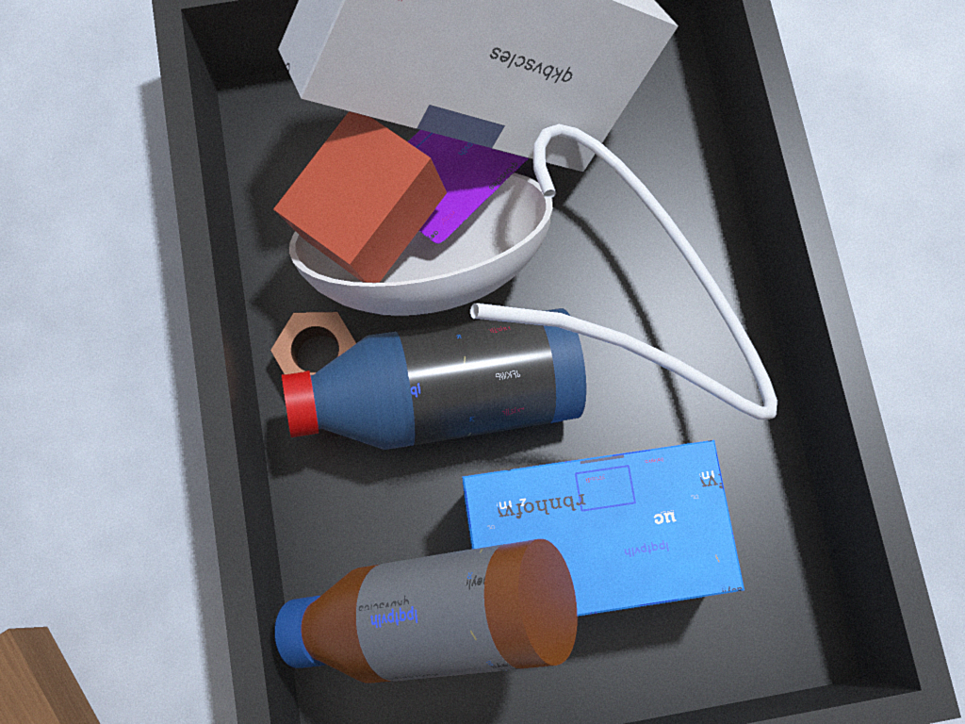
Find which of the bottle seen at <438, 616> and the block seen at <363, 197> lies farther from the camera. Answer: block
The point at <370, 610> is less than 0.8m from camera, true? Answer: yes
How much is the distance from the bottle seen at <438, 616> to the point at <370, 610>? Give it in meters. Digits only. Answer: 0.033
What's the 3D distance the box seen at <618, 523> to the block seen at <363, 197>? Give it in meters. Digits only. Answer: 0.184
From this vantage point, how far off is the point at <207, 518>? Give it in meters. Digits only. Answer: 0.532
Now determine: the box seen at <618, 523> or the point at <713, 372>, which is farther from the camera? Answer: point at <713, 372>
